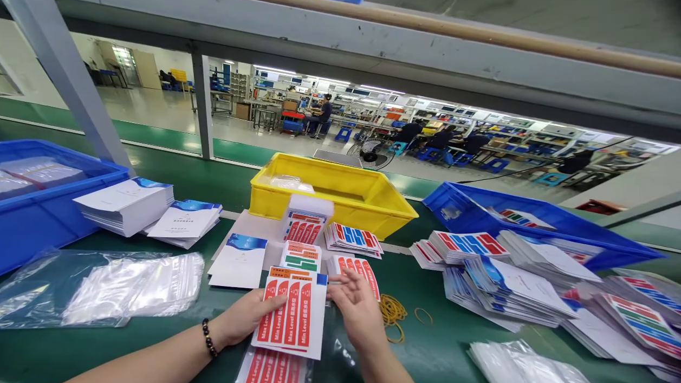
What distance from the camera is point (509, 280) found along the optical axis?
0.529m

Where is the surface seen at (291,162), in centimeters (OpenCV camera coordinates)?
(-21.1, -16.7, 71.5)

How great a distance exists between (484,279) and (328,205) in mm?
407

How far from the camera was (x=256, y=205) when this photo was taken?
1.563ft

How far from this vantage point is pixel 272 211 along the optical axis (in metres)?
0.497

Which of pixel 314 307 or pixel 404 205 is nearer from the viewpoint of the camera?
pixel 314 307

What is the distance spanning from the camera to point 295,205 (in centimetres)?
41.9

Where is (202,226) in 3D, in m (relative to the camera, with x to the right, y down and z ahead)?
(-0.304, 0.105, 0.311)

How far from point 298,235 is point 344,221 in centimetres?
16.6

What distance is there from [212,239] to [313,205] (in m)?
0.305

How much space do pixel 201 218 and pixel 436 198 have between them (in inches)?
40.08

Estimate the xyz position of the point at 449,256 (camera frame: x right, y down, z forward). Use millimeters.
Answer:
(273, 233, 579)

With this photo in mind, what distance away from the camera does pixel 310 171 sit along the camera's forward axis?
0.767m

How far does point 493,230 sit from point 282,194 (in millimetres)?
724

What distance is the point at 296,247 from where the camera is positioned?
1.291 feet

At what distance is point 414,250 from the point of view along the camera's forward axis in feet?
2.092

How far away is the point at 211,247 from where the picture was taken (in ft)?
1.164

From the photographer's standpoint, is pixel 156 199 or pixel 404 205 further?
pixel 404 205

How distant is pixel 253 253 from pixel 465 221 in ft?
2.677

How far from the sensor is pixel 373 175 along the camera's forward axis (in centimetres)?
81.0
